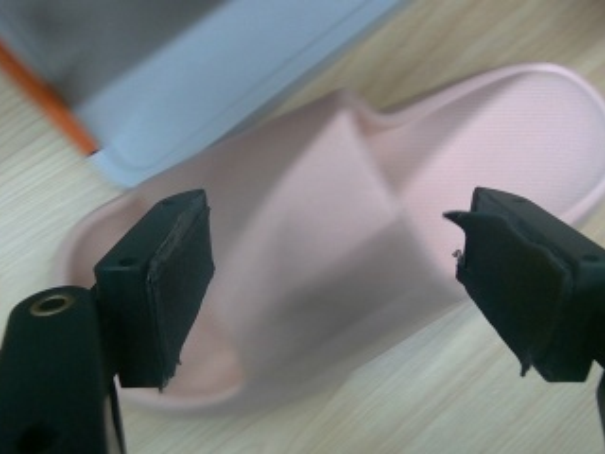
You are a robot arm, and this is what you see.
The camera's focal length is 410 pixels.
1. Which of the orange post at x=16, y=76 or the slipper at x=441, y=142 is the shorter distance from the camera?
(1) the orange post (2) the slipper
(1)
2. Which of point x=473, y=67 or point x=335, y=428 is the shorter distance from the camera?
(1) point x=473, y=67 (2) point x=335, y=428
(2)
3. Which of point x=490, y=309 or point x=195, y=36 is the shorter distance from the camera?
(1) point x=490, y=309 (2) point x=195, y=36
(1)
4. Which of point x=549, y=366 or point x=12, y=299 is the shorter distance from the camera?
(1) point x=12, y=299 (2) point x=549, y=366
(2)
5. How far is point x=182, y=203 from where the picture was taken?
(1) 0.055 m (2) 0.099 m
(2)
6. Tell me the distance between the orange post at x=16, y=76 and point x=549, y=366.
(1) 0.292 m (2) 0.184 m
(2)
